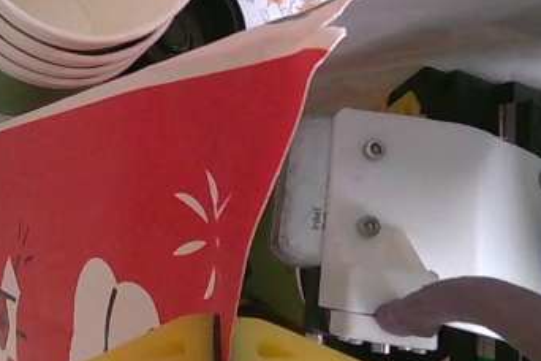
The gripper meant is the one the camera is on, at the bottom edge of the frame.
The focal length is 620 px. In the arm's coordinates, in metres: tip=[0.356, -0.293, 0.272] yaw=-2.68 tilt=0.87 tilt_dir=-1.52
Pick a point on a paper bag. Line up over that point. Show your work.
Paper bag: pixel (111, 205)
Going straight down, the gripper lands at: (10, 337)
Error right in the picture ≈ -0.009 m (measured in the arm's xy plane; from this camera angle, the point appears right of the landing spot)
Error up in the picture ≈ 0.027 m
Picture right, in the arm's axes = (cos(yaw), sin(yaw)) = (cos(-2.68), sin(-2.68)) = (-0.895, -0.445)
Picture up, in the arm's axes = (-sin(yaw), cos(yaw)) = (0.445, -0.895)
Move = error right · picture right + error up · picture up = -0.009 · (-0.895, -0.445) + 0.027 · (0.445, -0.895) = (0.020, -0.020) m
New position = tip + move = (0.356, -0.293) + (0.020, -0.020) = (0.376, -0.313) m
Length of the move = √(0.020² + (-0.020)²) = 0.028 m
Lined up before the move (within 0.02 m)? 0.028 ≥ 0.02, so no
